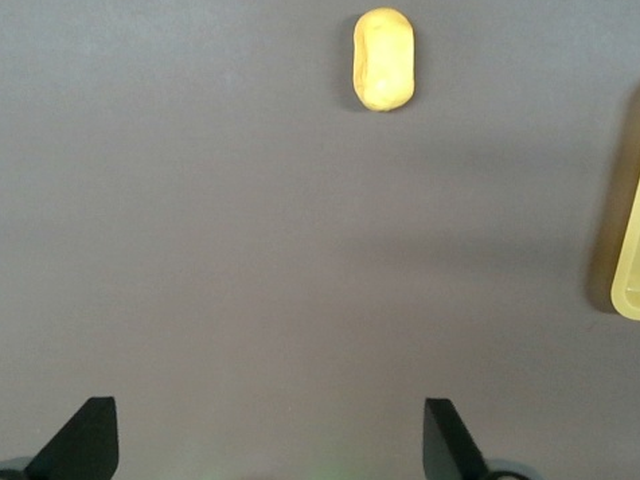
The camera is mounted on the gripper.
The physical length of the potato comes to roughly 9.0cm.
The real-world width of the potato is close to 5.6cm.
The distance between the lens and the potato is 46.2cm.
